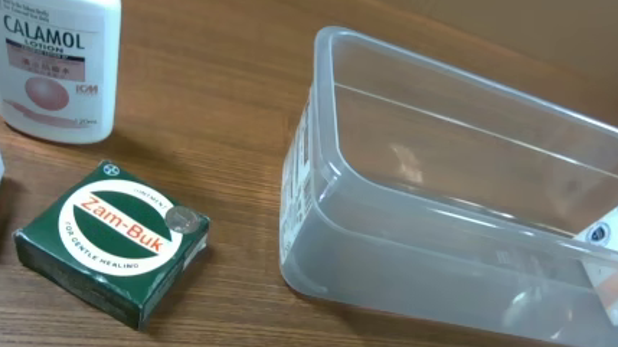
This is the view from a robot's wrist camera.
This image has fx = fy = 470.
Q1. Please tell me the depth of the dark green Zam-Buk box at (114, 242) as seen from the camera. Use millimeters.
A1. 216 millimeters

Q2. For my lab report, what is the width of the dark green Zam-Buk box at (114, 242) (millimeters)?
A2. 65 millimeters

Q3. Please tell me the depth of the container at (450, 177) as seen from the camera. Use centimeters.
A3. 36.1 centimeters

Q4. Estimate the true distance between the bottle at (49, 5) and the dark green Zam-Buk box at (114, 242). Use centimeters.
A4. 11.0 centimeters

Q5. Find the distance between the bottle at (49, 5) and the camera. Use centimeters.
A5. 20.7 centimeters

